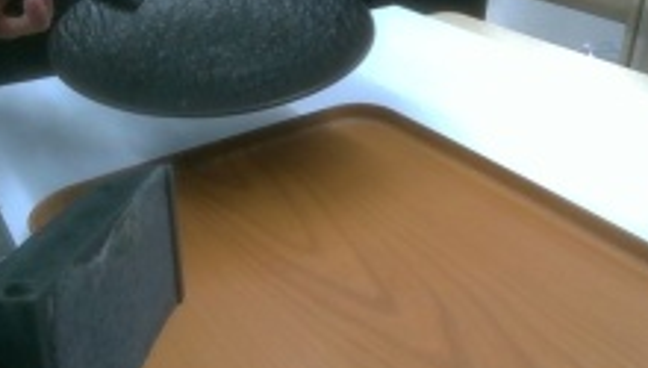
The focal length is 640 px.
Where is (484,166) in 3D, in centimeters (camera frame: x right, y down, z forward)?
(10.7, -1.2, 41.9)

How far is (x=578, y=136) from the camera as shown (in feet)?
1.541

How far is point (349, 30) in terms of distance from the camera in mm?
436

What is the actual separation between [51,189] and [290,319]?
0.196m

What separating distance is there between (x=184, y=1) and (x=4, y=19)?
0.121 metres

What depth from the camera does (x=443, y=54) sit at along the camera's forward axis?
2.048 ft

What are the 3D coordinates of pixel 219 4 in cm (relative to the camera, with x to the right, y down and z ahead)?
(-7.6, -13.3, 47.3)

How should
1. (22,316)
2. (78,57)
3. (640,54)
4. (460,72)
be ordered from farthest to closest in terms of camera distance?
(640,54) > (460,72) > (78,57) > (22,316)

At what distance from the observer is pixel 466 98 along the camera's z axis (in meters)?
0.529

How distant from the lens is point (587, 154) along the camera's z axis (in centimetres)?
44.9

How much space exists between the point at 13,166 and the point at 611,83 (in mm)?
488

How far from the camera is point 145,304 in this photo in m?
0.088

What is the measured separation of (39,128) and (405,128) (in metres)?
0.268

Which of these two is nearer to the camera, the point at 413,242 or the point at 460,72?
the point at 413,242

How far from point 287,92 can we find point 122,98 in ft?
0.316

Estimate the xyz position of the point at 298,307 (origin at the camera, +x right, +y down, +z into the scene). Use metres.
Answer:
(-0.011, 0.059, 0.310)

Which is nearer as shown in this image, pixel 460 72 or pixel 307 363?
pixel 307 363

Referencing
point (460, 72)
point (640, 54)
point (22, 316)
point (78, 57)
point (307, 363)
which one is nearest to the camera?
point (22, 316)

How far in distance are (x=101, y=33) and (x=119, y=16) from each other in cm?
3.1

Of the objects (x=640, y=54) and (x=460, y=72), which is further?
(x=640, y=54)

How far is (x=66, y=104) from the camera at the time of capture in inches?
20.40

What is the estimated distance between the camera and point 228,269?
337 mm

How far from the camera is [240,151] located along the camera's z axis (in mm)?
450
